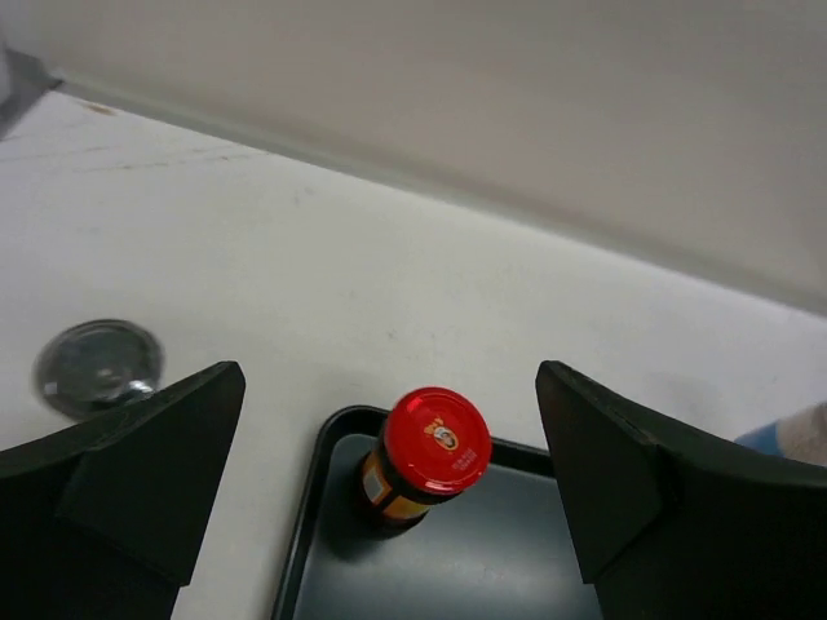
Of the red-lidded dark jar and the tray, the one in front from the camera's view is the red-lidded dark jar.
Side to side, the width of the red-lidded dark jar is about 60 millimetres.
